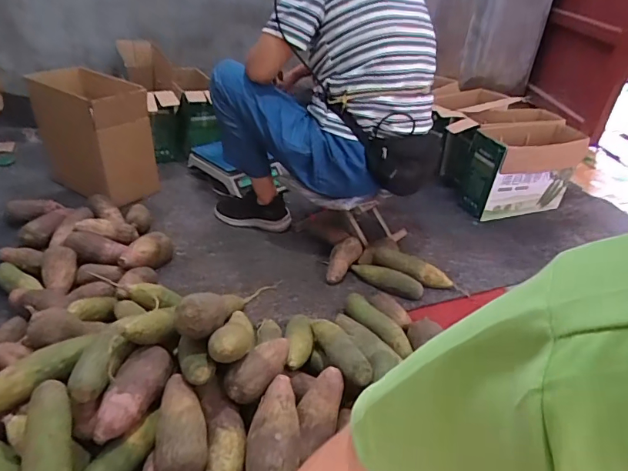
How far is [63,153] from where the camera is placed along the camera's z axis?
1.453 m

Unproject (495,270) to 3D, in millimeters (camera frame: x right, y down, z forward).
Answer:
(526, 102, 1294)

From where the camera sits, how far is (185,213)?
4.720 feet

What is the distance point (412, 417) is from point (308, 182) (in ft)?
3.082

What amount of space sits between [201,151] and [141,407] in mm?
1080

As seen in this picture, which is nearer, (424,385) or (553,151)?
(424,385)

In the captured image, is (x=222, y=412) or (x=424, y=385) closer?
(x=424, y=385)

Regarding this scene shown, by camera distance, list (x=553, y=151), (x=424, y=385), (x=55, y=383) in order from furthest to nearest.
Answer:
(x=553, y=151), (x=55, y=383), (x=424, y=385)

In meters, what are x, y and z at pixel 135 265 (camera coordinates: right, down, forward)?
(-0.445, 0.076, 1.113)

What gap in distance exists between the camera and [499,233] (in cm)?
146.1

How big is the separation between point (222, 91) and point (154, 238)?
1.398 feet

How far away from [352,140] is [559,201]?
38.37 inches

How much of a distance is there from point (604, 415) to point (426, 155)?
1.034 metres

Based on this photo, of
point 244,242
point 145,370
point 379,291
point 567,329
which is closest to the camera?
point 567,329

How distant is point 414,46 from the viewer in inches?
42.37

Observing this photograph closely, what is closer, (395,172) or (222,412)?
(222,412)

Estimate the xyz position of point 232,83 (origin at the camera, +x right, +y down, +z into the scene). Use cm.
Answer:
(-21.0, -39.3, 115.4)

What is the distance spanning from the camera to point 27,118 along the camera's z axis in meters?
1.804

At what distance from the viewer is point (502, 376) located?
194mm

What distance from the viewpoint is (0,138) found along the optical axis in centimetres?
183.1

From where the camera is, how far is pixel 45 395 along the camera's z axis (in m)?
0.613

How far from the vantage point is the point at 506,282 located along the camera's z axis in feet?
4.047

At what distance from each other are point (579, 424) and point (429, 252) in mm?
1209
